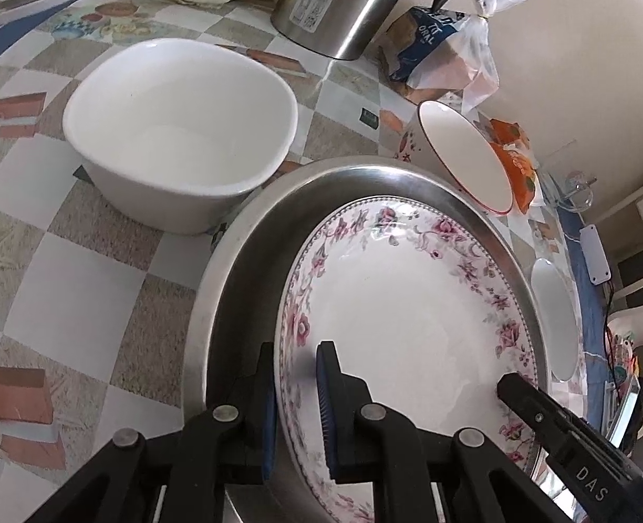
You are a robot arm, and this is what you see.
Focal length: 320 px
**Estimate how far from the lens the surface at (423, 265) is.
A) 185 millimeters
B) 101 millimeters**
A) 185 millimeters

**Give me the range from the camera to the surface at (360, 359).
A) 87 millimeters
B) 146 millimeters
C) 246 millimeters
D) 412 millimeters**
B) 146 millimeters

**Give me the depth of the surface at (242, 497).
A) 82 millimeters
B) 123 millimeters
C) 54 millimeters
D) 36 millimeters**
A) 82 millimeters

